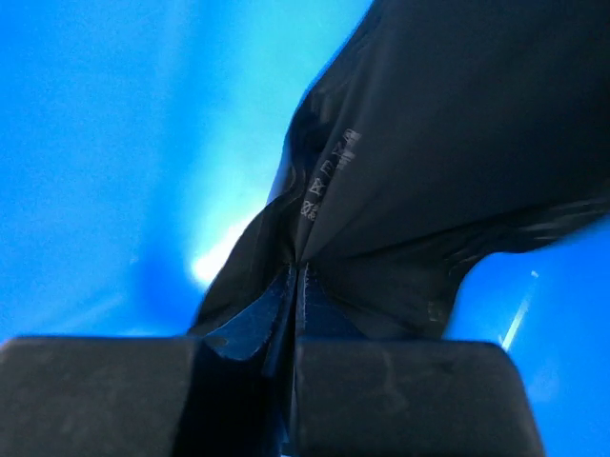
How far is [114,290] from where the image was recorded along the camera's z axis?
0.246 meters

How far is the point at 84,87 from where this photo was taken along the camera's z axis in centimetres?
18.7

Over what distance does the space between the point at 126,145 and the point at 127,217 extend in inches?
1.81

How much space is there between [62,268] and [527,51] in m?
0.270

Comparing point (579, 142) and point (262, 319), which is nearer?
point (262, 319)

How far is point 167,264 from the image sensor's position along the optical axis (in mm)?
260

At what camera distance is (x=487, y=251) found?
0.205m

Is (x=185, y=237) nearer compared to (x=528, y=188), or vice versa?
(x=528, y=188)

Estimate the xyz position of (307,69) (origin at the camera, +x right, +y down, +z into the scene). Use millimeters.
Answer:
(-3, -92, 217)

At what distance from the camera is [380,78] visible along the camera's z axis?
0.193 meters

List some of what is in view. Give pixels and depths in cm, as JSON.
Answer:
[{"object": "black bra", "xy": [457, 133], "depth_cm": 19.0}]

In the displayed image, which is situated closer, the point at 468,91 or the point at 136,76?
the point at 468,91

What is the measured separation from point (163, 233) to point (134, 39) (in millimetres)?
119

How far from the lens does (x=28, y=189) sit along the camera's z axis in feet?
0.591

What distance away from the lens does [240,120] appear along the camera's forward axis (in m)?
0.233

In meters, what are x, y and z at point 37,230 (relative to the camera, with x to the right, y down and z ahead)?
(-0.141, 0.002, 0.190)

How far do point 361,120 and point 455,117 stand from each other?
4.7 centimetres

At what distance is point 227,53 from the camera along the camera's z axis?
22.7 centimetres
